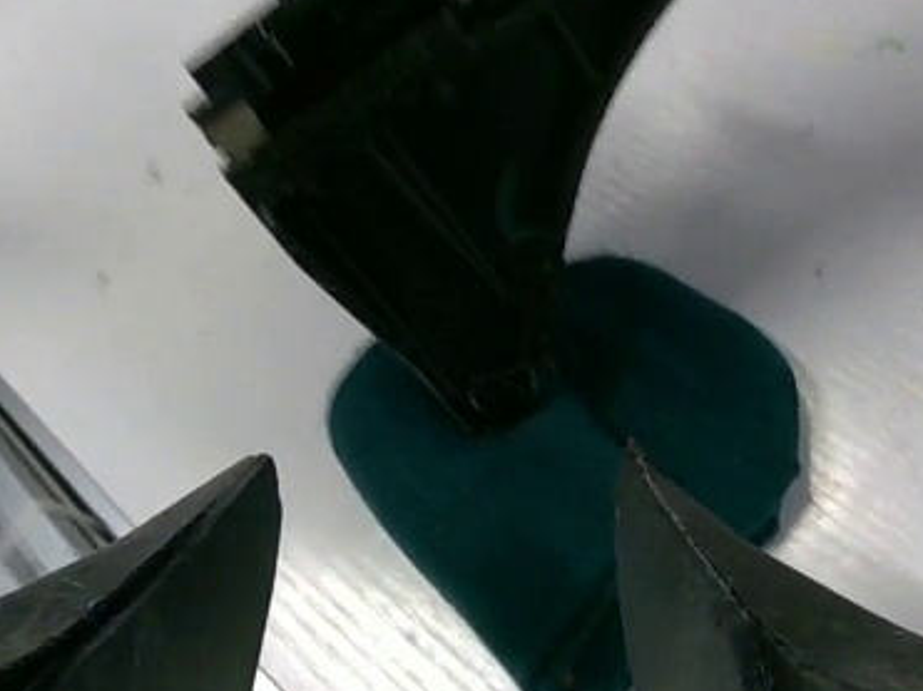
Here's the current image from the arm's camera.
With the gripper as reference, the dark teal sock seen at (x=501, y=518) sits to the right.
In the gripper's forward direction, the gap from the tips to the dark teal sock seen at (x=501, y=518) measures 2 centimetres.
